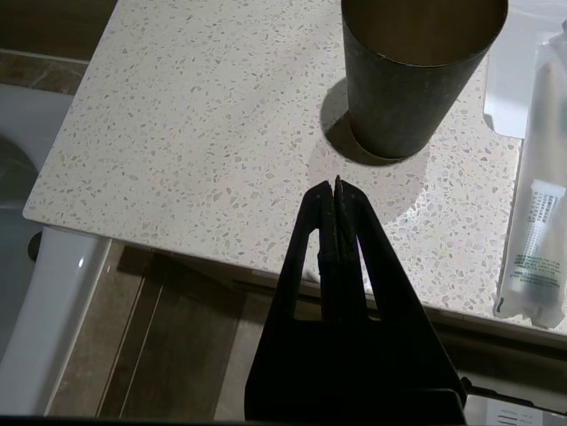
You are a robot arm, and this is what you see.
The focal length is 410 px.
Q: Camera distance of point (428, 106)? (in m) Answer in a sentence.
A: The camera is separated from point (428, 106) by 0.212 m.
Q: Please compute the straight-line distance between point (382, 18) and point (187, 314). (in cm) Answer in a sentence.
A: The estimated distance from point (187, 314) to point (382, 18) is 71.9 cm.
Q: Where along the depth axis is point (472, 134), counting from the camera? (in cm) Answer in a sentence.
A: The camera is separated from point (472, 134) by 28.7 cm.
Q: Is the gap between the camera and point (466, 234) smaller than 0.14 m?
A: no
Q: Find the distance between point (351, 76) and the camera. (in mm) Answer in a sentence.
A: From where the picture was taken, point (351, 76) is about 226 mm away.
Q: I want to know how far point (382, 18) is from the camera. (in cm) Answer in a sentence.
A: The distance between the lens and point (382, 18) is 22.1 cm.
